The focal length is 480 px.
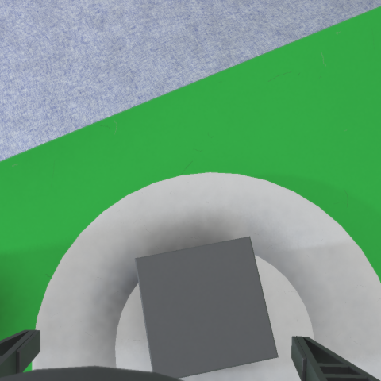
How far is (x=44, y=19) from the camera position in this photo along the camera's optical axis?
4.443 ft

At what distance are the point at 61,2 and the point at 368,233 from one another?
50.85 inches

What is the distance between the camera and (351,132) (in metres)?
0.35

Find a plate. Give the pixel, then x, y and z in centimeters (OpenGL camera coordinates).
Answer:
[206,210], at (1.0, -1.4, -31.7)

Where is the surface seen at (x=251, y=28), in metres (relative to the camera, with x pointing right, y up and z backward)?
(0.175, 0.460, -1.344)

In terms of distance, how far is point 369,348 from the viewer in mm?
287

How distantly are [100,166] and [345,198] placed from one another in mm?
174

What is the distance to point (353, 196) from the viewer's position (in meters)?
0.33

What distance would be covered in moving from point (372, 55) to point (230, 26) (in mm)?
1042

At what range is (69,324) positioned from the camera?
0.29 meters

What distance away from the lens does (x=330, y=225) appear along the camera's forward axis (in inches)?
12.09

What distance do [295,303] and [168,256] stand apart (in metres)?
0.10

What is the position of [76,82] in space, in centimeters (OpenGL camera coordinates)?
(-30.8, 29.3, -129.1)

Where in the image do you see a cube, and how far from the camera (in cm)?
[204, 309], 24.4 cm

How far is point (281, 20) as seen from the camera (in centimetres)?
135.2

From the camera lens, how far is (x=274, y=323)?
0.30m
